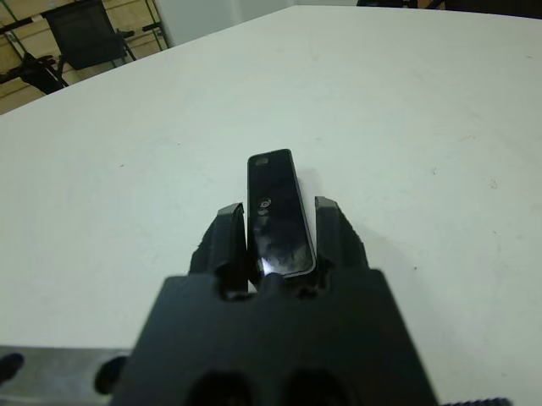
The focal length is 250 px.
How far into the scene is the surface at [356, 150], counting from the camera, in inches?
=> about 7.2 in
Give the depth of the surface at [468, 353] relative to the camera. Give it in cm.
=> about 9.3 cm
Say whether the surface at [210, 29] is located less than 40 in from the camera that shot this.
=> no
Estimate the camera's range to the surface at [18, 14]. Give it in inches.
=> about 62.3 in
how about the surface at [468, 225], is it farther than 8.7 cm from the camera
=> yes
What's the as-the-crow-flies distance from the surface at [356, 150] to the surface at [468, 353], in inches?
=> about 5.3 in
